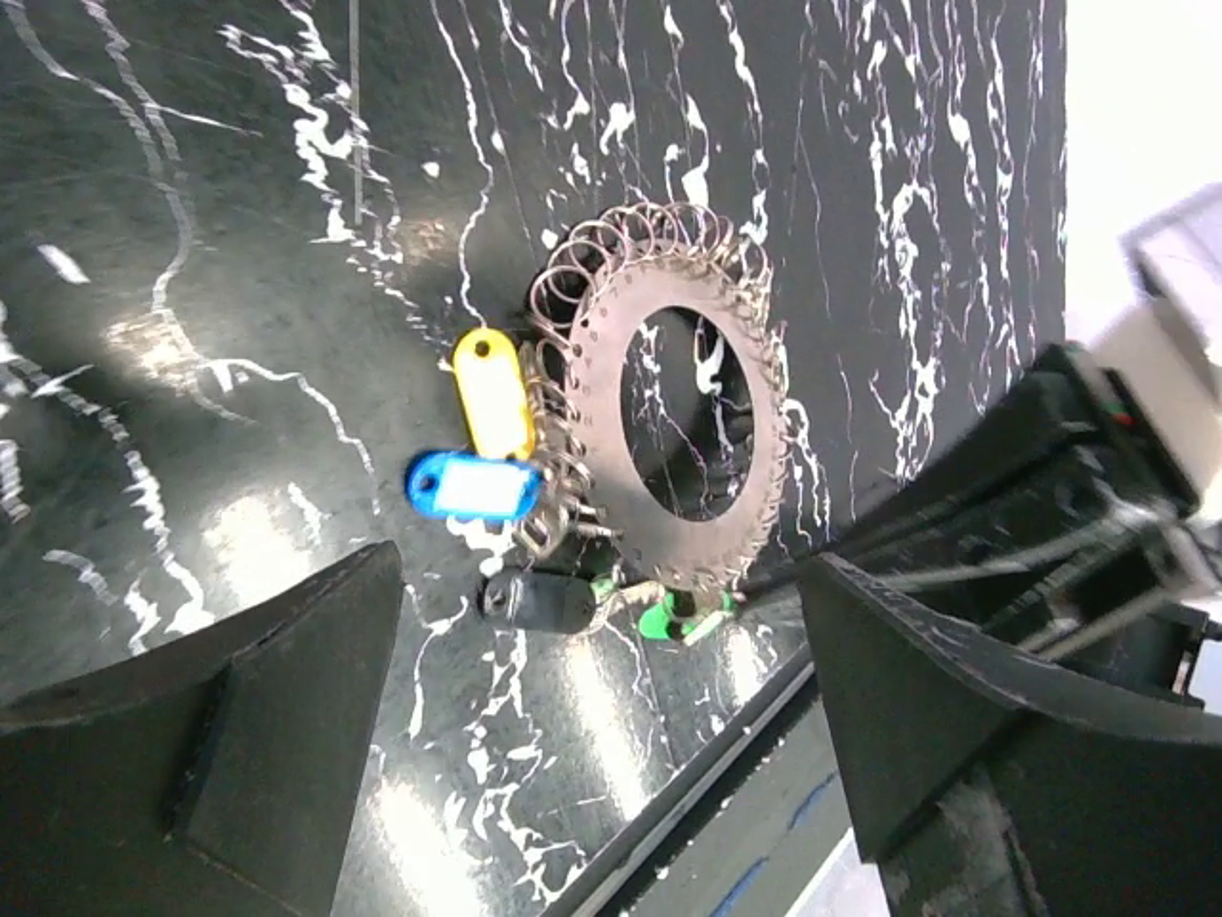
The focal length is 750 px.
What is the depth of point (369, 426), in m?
0.229
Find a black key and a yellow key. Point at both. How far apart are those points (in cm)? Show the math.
Black key: pixel (541, 602), depth ~ 27.8 cm
Yellow key: pixel (491, 392), depth ~ 24.9 cm
Difference across the image ~ 7.7 cm
Depth difference = 27.8 - 24.9 = 2.9 cm
Straight-line distance = sqrt(difference across the image**2 + depth difference**2) = sqrt(7.7**2 + 2.9**2) = 8.2 cm
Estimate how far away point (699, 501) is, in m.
0.339
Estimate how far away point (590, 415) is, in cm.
26.1
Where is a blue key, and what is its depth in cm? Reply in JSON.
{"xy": [474, 488], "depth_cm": 25.0}
